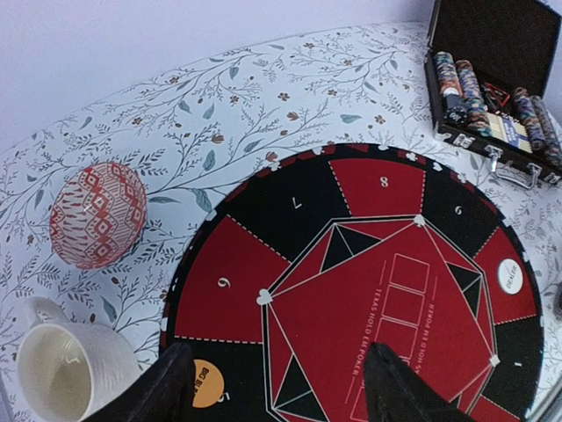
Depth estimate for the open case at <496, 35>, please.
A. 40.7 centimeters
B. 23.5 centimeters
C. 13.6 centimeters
A.
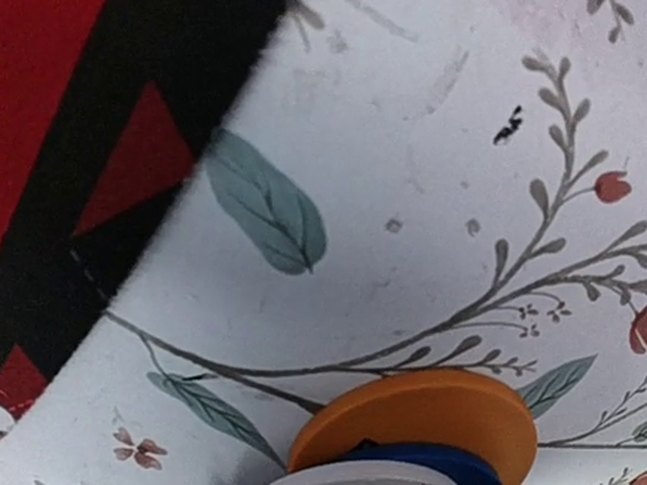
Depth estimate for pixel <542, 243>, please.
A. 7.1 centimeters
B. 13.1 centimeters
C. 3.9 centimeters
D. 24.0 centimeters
A.
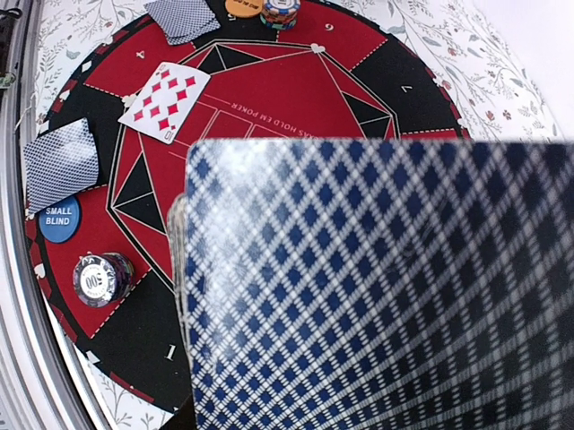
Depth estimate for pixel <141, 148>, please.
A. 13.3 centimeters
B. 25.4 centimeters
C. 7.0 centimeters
B.
